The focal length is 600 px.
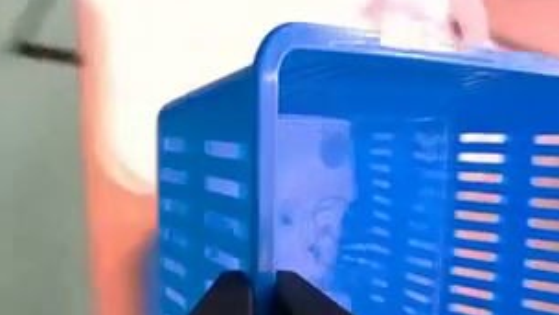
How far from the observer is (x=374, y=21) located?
432 mm

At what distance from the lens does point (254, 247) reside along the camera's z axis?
0.101 m

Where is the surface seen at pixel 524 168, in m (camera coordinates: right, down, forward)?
(0.076, 0.004, 0.193)

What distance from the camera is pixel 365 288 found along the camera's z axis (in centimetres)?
20.5

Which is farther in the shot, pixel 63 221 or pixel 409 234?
pixel 63 221

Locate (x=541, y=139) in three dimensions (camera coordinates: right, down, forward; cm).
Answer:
(7.9, -0.5, 19.0)

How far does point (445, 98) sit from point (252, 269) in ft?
0.377

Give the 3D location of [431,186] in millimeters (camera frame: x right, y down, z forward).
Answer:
(51, 11, 210)

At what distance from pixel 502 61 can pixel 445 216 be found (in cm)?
7.7

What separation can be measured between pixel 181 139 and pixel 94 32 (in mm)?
184

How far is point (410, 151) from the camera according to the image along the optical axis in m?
0.209

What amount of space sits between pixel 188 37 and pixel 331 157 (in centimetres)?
16.7

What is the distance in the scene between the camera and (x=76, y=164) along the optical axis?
1.431 ft

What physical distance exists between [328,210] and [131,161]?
0.431ft

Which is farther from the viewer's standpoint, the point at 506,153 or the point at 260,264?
the point at 506,153

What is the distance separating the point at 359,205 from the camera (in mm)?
205

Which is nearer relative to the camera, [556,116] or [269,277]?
[269,277]

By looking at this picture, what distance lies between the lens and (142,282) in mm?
280

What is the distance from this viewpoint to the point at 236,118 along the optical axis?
115 mm

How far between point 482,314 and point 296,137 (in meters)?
0.084

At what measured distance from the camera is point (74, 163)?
43.6 cm

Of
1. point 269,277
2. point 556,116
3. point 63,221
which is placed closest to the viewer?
point 269,277

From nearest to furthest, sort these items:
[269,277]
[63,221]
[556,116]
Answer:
[269,277] → [556,116] → [63,221]
